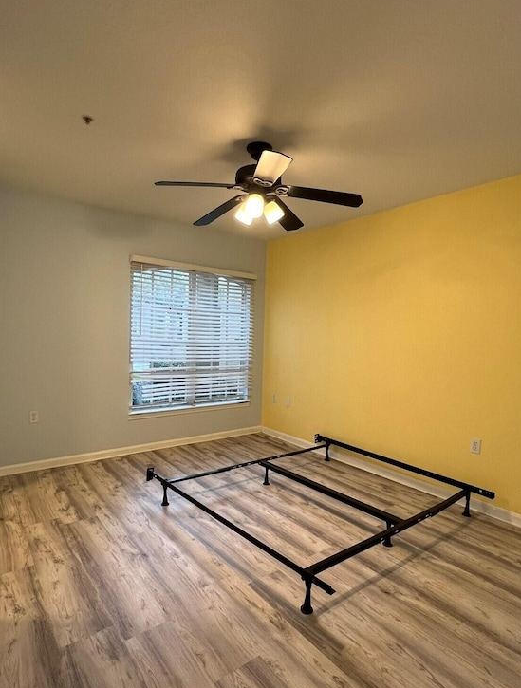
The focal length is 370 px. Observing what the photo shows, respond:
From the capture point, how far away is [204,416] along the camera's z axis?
4467 millimetres

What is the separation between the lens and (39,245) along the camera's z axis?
3.36 meters

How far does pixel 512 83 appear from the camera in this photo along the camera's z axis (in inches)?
68.2

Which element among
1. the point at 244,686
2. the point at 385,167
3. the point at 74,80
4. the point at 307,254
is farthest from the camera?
the point at 307,254

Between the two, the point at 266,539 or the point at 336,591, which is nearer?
the point at 336,591

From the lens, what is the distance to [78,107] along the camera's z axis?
2009 mm

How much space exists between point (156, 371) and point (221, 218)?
1781 millimetres

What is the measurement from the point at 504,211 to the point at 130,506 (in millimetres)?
3541

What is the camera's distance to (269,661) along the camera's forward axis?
149 centimetres

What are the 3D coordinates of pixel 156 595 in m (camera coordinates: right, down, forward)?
(-0.52, 1.25, 1.84)

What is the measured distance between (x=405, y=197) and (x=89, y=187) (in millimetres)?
2676

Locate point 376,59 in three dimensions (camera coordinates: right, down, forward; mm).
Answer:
(492, -1213, 1616)

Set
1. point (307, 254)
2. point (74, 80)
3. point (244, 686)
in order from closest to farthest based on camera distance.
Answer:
point (244, 686) < point (74, 80) < point (307, 254)

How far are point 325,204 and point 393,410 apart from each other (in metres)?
2.00

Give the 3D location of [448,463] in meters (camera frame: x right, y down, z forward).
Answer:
(1.56, 0.99, 3.11)

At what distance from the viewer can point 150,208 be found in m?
3.64

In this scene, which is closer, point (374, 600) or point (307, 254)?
point (374, 600)

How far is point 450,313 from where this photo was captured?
10.2 feet

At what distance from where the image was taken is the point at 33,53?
1625 mm

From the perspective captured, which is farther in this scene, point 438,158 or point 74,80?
point 438,158

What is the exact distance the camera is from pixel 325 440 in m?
3.90

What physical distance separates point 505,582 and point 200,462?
255 centimetres

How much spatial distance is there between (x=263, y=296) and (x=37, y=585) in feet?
12.3
